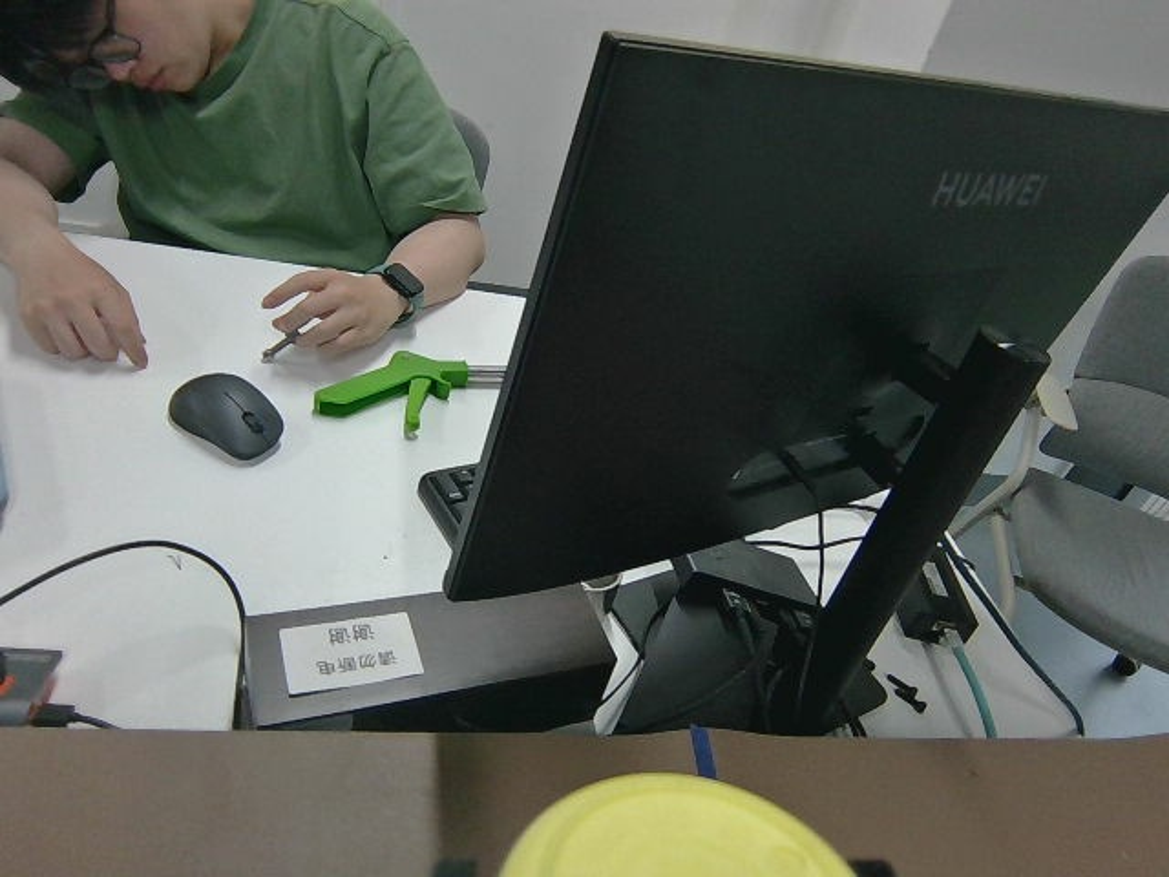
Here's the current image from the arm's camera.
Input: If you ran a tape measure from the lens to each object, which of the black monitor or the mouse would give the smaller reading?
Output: the black monitor
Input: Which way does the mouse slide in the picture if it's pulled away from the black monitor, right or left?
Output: left
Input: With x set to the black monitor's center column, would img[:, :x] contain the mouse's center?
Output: yes
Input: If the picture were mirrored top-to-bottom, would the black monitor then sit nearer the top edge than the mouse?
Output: no
